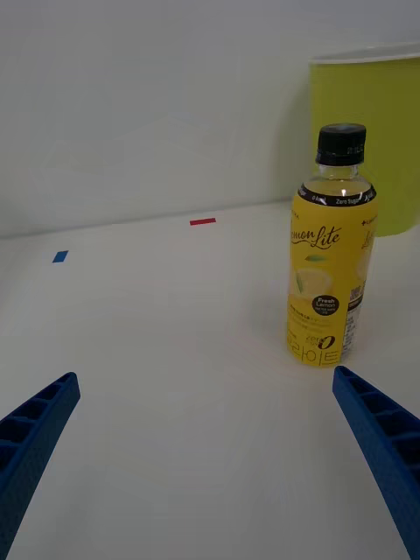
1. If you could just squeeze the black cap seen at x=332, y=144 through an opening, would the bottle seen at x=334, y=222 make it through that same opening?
no
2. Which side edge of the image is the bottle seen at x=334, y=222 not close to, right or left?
left
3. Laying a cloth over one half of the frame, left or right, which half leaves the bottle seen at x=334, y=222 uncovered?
left
